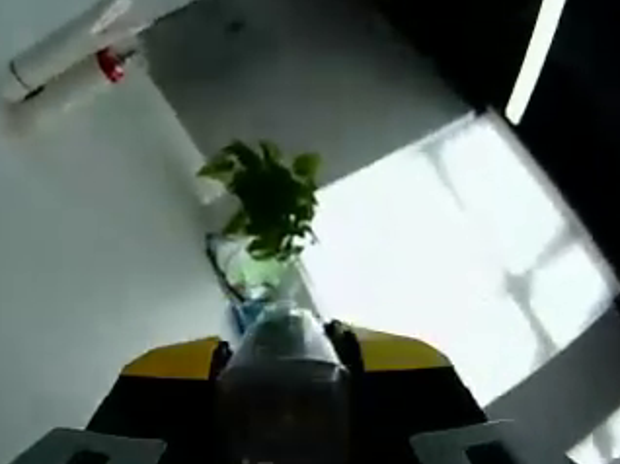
1. So how far is the surface at x=215, y=59 from the surface at x=408, y=305? Roughly is fine. Don't use digits.
two hundred thirty-six centimetres
2. So how far is the surface at x=116, y=80 from the surface at x=371, y=98? Roughly is fine. Don't use digits.
two hundred seventy-three centimetres
3. So how far is the surface at x=166, y=324 from the surface at x=20, y=334? Roughly is fine. Don't use digits.
thirty-one centimetres
4. So how far away from us is the surface at x=215, y=59 in this picture? Roughly is fine. Don't use digits.
three hundred six centimetres
5. Does the camera see the surface at x=371, y=98 from a shorter distance than the surface at x=166, y=324? True or false?
false
6. What distance is the surface at x=20, y=108 from the camera at? Roughly is fine. Don't use digits.
thirty-six centimetres
